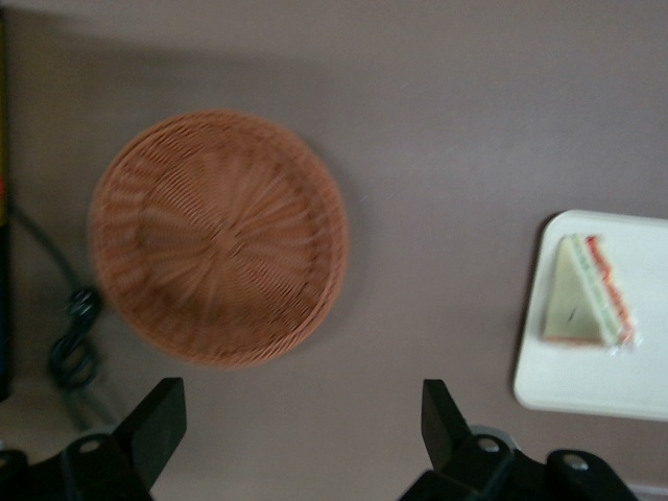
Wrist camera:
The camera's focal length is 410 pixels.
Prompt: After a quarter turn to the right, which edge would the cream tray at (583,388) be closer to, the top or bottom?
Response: bottom

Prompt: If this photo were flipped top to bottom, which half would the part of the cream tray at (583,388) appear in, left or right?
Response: right

